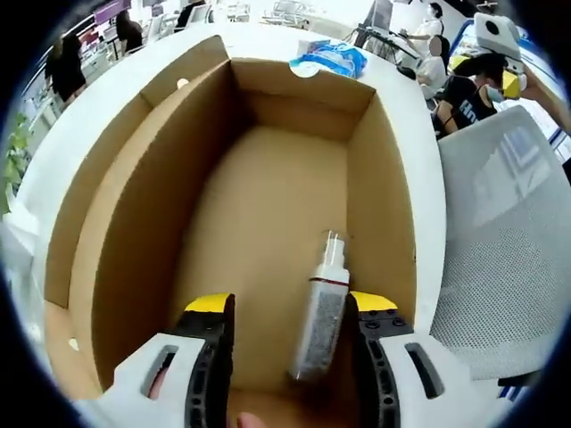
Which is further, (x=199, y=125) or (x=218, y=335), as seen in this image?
(x=199, y=125)

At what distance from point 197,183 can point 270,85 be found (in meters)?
0.122

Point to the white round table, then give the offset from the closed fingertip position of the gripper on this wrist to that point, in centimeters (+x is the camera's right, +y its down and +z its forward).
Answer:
(426, 169), offset (22.6, -12.1, 12.5)

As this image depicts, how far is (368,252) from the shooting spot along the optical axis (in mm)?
128

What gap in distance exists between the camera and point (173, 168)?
11.4cm

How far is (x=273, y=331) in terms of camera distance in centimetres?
12.9

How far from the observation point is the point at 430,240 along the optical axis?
0.638 ft

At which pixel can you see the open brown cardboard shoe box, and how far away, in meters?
(135, 178), 0.076 meters

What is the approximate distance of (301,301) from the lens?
0.467 feet

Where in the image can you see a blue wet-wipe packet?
[323,59]

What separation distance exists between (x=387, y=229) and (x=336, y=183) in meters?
0.096

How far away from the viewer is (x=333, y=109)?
0.178 m

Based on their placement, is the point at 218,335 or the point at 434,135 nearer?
the point at 218,335

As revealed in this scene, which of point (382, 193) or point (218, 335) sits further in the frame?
point (382, 193)

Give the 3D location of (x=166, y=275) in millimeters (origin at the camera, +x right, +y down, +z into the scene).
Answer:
(-101, 51, 119)

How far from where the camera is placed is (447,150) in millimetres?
279

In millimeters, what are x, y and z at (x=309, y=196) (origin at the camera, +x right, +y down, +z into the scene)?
(16, -15, 182)

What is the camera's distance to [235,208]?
165 millimetres

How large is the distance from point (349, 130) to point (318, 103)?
5.1 centimetres

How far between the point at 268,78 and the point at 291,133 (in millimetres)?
75
